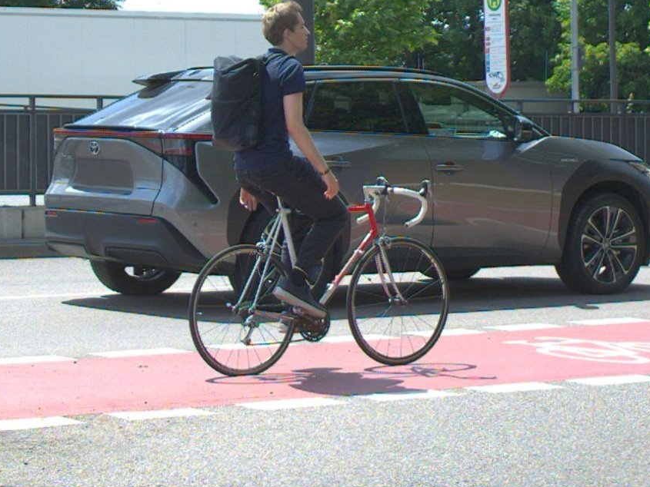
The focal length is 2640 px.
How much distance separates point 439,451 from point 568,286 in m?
7.35

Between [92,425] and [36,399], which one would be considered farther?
[36,399]

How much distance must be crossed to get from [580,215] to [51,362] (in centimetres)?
532

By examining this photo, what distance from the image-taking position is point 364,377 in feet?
45.1

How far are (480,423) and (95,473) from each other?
2.34 meters

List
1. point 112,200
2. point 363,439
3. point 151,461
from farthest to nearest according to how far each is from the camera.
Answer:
point 112,200 > point 363,439 > point 151,461

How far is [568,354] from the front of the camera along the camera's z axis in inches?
594

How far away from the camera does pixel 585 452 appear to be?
1120cm

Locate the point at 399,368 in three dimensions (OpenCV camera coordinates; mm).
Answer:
(396, 658, 14013)

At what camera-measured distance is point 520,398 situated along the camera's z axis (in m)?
13.0

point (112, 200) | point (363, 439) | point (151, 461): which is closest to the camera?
point (151, 461)

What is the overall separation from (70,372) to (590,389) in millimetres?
2706

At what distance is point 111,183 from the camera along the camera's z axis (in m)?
16.4

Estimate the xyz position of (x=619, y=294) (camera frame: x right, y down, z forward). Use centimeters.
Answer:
(213, 37, 1914)

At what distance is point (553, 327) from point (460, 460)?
18.9 feet

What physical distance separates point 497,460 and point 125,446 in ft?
5.22

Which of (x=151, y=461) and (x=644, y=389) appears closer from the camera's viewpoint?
(x=151, y=461)

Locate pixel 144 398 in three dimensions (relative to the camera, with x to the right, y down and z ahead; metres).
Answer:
(-0.88, 0.75, 12.81)

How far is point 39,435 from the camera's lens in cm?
1147

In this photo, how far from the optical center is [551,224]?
715 inches

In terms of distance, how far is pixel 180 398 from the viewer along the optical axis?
1279cm

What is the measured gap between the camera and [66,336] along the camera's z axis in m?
15.5

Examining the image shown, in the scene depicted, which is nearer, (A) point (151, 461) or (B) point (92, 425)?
(A) point (151, 461)
